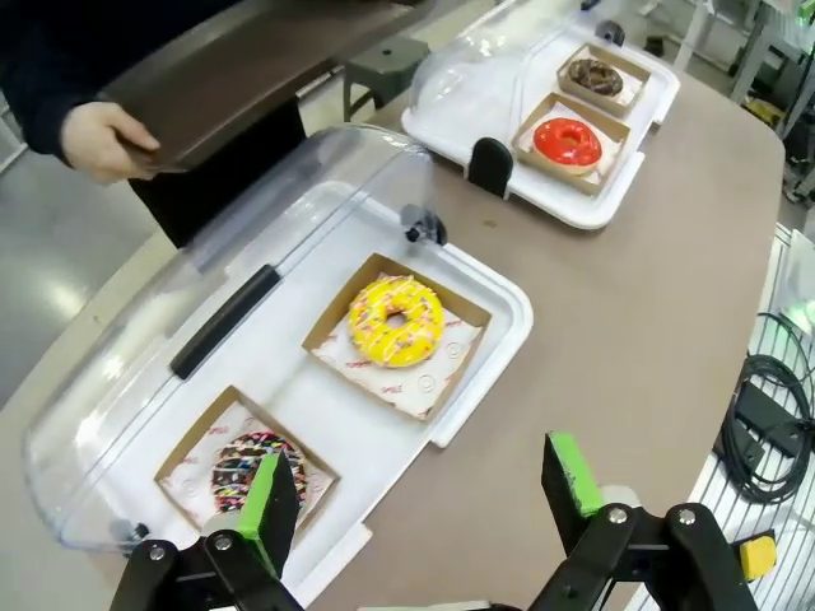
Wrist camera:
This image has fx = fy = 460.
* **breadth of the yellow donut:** 9.0cm
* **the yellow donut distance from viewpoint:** 43.2cm
